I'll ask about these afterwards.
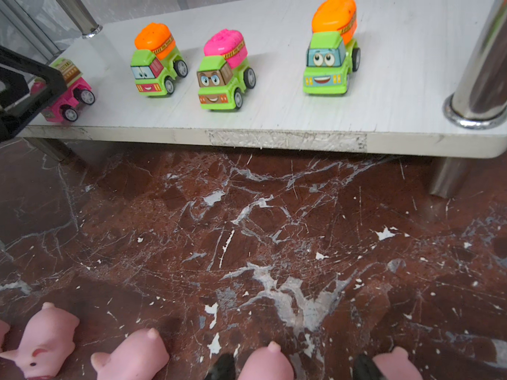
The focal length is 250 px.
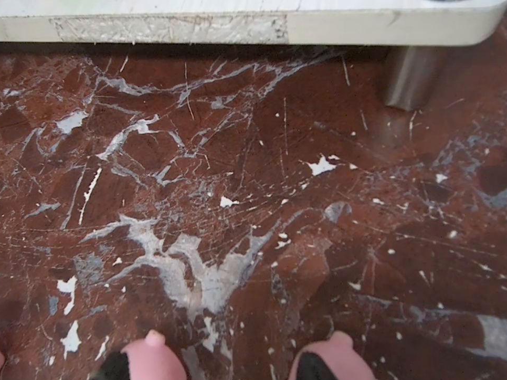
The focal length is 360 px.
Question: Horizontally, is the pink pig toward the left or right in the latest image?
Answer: Right

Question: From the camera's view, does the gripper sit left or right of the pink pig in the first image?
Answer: Right

